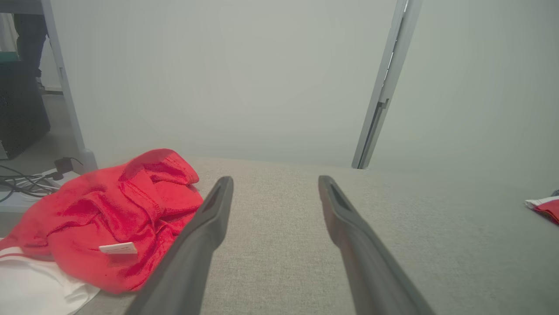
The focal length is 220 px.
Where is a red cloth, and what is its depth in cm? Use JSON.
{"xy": [131, 202], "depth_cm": 24.2}
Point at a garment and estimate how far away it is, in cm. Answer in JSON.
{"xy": [47, 300], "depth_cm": 17.7}
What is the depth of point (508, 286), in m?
0.235
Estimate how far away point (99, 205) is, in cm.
23.0
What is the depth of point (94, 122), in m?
0.672
